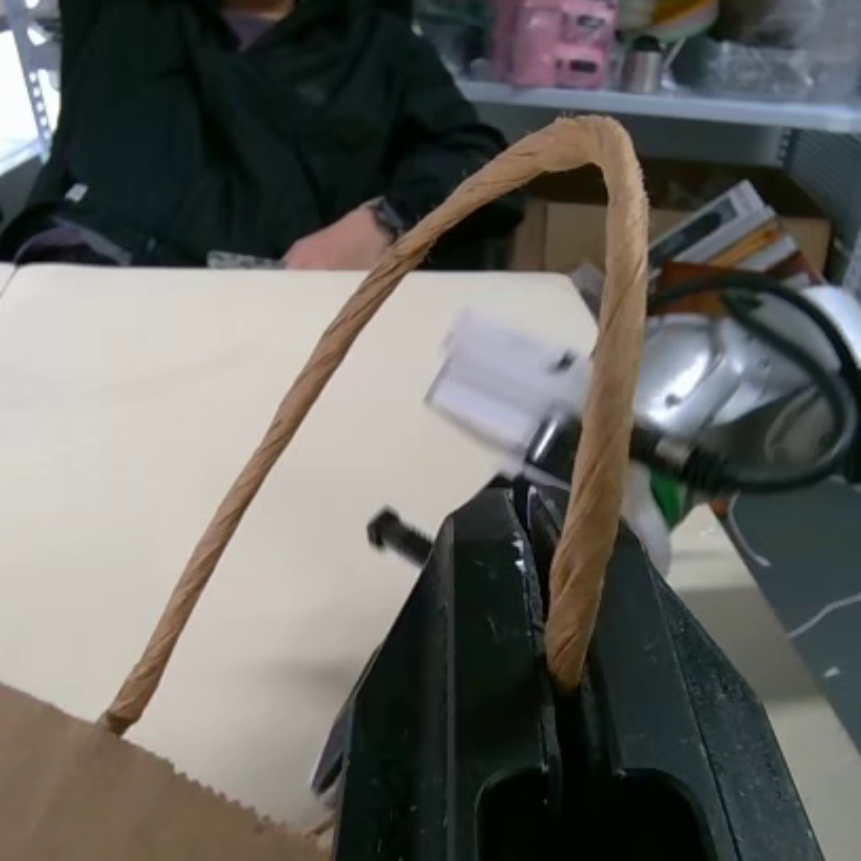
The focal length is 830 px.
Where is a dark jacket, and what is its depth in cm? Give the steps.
Pixel: (195, 146)
Opposite edges: (63, 107), (480, 123)
Span in pixels = √((480 - 63)² + (123 - 107)²) = 417 px
True span ≈ 48.0 cm
Depth = focal length · true span / span in pixels = 830 · 48.0 / 417 = 95.5 cm
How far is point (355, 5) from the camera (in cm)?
102.3
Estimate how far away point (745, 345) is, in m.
0.262
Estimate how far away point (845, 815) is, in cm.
27.4
